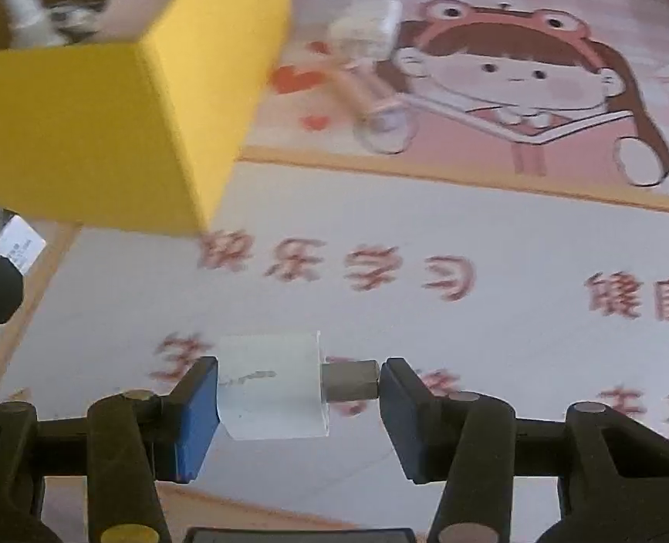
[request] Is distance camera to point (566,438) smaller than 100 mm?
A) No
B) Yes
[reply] B
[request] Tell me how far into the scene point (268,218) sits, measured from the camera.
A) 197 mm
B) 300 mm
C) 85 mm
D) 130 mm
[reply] B
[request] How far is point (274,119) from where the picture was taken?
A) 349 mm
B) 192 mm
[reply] A
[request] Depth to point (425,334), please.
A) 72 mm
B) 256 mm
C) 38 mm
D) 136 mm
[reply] B
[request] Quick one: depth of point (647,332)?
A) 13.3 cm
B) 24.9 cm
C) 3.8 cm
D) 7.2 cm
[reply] B
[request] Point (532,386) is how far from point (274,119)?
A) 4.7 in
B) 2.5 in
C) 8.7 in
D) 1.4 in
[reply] C
